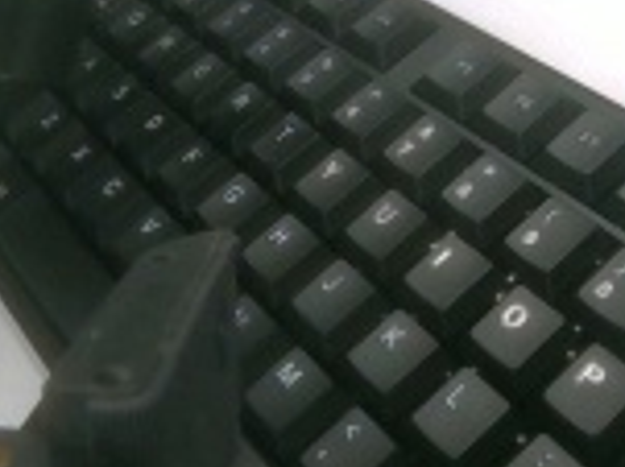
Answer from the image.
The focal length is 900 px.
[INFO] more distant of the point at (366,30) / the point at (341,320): point at (366,30)
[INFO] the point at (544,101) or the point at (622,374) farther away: point at (544,101)
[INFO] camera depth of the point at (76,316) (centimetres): 21
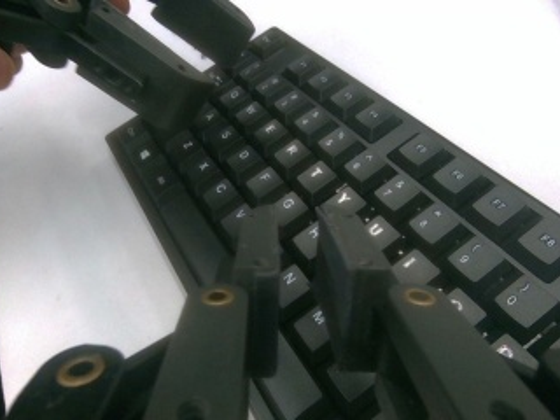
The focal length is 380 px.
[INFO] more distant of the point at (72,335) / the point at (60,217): point at (60,217)
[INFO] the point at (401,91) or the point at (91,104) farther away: point at (91,104)
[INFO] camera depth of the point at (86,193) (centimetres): 22
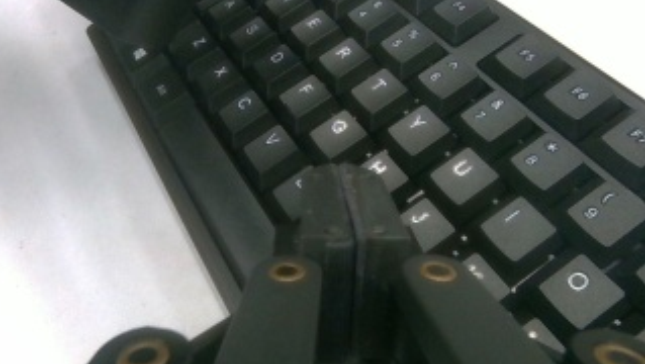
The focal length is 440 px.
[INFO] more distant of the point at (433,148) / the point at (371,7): point at (371,7)
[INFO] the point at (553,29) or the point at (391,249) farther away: point at (553,29)
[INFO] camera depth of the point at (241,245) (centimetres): 13
